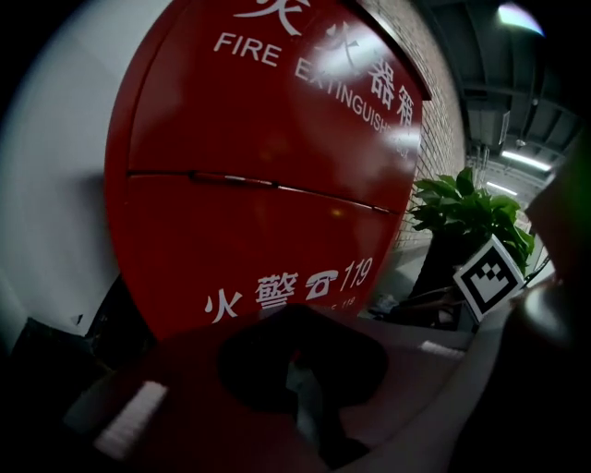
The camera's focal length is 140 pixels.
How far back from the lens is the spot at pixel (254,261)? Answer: around 10.4 centimetres
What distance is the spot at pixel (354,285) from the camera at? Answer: around 20.3 centimetres
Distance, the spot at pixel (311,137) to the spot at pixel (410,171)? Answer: around 18.5 centimetres
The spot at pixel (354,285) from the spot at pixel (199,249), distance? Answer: around 20.9 centimetres
